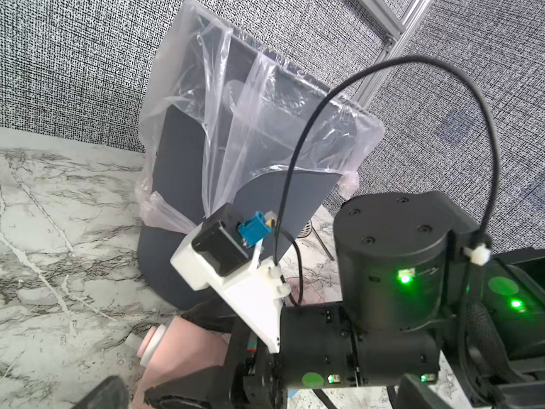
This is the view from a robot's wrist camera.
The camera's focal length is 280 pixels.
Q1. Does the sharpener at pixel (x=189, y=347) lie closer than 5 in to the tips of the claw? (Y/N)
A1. N

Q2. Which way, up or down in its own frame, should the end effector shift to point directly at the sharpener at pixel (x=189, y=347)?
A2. down

